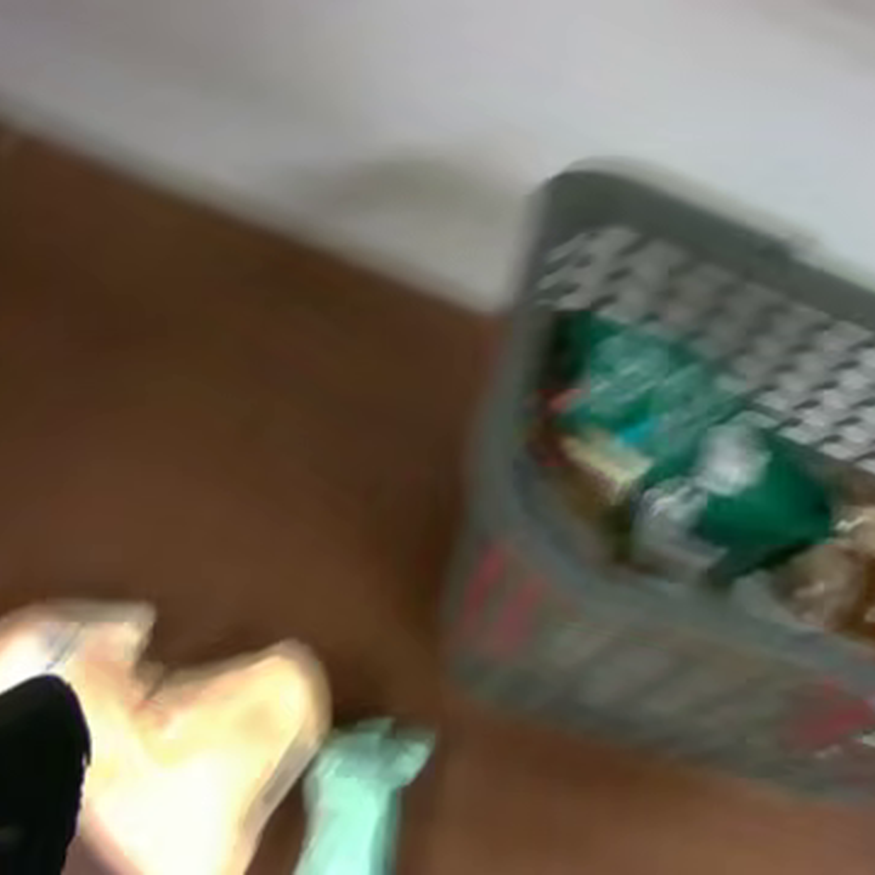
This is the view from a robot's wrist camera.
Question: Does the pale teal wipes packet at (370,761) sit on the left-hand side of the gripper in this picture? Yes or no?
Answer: Yes.

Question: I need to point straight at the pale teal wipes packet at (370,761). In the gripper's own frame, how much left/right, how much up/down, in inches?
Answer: Left 3.5in, down 12.3in.

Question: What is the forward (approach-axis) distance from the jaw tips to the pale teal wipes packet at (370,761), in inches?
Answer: 10.6in.

